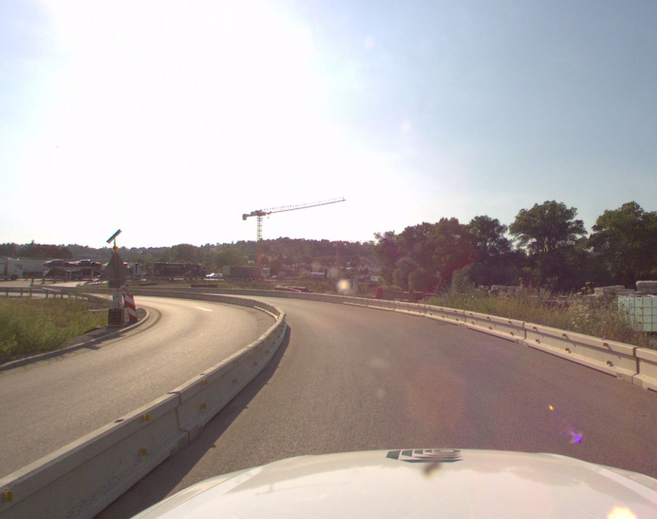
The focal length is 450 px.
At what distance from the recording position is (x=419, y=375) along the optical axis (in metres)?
7.04

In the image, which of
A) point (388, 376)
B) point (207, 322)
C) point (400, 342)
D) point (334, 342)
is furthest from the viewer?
point (207, 322)

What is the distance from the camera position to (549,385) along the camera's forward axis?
582cm

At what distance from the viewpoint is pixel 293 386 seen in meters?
6.86

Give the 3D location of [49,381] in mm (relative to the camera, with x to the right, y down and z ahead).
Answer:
(-4701, 2118, 8979)

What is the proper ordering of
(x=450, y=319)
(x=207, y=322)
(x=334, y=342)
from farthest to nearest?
(x=207, y=322), (x=450, y=319), (x=334, y=342)

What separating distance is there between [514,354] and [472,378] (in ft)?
7.67

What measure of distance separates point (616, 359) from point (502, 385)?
6.21ft

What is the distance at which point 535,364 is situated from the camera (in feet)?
23.4

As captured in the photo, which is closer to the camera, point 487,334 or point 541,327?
point 541,327

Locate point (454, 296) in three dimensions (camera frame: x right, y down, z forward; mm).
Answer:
(4970, 1403, 17012)

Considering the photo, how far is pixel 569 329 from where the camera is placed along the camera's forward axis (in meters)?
8.18

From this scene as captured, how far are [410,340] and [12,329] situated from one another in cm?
927

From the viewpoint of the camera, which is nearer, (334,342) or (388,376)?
(388,376)

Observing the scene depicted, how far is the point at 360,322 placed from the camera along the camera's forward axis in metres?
16.9

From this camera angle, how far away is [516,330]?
10083 millimetres

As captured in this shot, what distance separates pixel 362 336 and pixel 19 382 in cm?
710

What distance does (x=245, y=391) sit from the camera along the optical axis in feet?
22.3

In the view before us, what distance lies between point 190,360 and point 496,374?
250 inches

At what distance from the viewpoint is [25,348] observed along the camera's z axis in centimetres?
1245

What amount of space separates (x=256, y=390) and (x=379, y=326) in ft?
29.0

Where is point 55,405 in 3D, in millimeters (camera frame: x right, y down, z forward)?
(-3561, 1949, 6914)

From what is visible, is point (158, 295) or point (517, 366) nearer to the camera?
point (517, 366)
